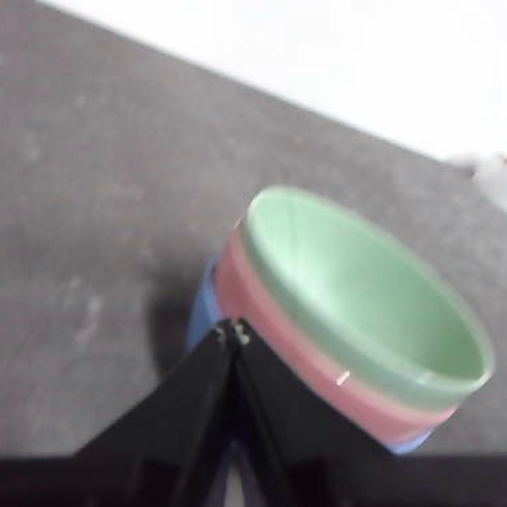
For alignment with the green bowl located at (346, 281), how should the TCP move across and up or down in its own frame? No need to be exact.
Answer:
7 centimetres right; 11 centimetres down
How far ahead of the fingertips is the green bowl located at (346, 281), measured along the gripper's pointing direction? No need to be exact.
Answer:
24 centimetres
